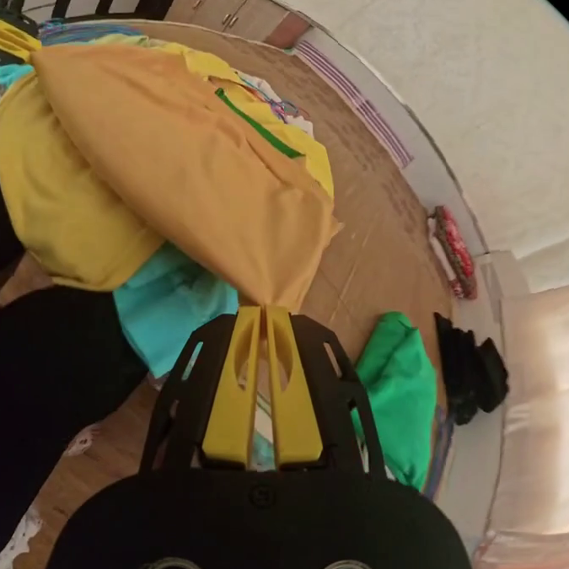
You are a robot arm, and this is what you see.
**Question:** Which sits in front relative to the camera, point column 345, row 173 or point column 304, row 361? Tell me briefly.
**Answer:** Going with point column 304, row 361.

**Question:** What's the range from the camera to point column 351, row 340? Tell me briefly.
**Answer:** Somewhere near 469 millimeters.

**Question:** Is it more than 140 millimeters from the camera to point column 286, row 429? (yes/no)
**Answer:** no

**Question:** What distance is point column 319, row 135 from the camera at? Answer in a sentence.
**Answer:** The camera is 788 millimeters from point column 319, row 135.

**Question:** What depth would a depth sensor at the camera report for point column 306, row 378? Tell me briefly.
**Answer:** 78 millimeters or so.

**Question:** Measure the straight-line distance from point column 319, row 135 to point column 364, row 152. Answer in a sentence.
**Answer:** I'd say 478 millimeters.

